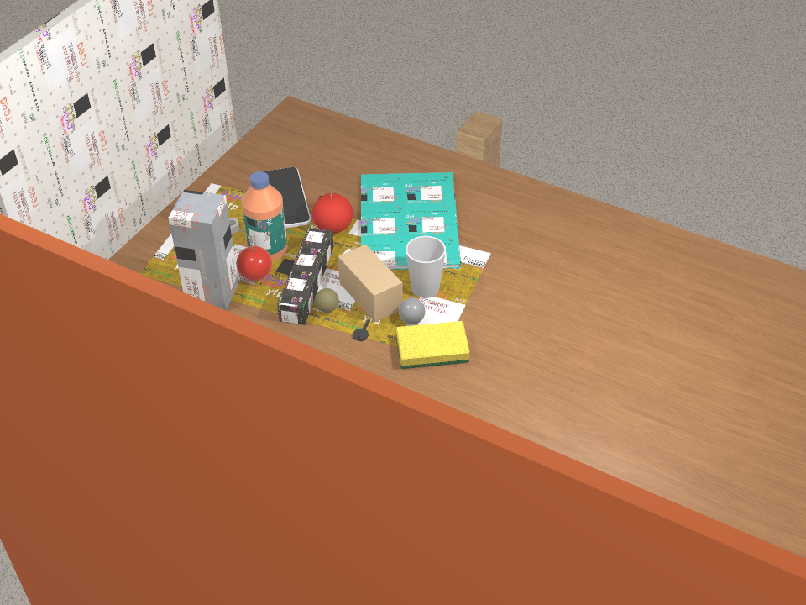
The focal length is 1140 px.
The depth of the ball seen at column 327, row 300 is 1.8 meters.
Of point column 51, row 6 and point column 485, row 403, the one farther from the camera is point column 51, row 6.
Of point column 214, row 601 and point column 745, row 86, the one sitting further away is point column 745, row 86.
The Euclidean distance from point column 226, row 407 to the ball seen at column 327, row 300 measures 0.6 meters.
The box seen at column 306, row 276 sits 1.9 meters from the camera.
